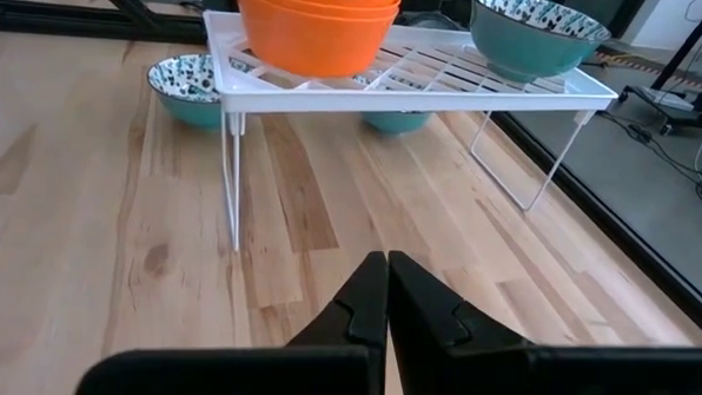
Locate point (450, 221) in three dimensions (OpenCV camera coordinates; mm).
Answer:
(108, 26, 412)

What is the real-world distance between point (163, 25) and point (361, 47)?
1.671 ft

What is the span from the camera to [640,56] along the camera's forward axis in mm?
4041

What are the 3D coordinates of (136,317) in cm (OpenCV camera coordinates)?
(-15.4, 8.6, 27.1)

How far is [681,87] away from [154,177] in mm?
4588

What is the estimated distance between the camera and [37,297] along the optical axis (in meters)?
0.268

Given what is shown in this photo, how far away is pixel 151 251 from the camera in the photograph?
314 mm

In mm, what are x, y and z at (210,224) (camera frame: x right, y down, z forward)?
(-129, 25, 348)

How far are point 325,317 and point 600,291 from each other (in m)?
0.402

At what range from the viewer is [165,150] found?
0.415 m

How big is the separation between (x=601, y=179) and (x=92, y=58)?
268.9 centimetres

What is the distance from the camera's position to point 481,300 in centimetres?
33.9

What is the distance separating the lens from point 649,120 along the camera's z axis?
10.413ft

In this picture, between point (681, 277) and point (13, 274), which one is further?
point (681, 277)

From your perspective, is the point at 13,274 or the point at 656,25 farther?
the point at 656,25

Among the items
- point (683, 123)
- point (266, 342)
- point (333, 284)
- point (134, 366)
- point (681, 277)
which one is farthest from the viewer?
point (683, 123)

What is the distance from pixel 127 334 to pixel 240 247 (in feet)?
0.351

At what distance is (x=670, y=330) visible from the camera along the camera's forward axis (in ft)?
1.149

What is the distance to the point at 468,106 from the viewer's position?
29.5cm

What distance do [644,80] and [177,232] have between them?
465.5 cm

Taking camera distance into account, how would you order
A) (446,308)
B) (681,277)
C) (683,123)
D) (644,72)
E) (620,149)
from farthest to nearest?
(644,72) > (683,123) > (620,149) > (681,277) > (446,308)

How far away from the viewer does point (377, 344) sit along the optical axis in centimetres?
5.7

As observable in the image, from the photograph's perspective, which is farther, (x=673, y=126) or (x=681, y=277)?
(x=673, y=126)
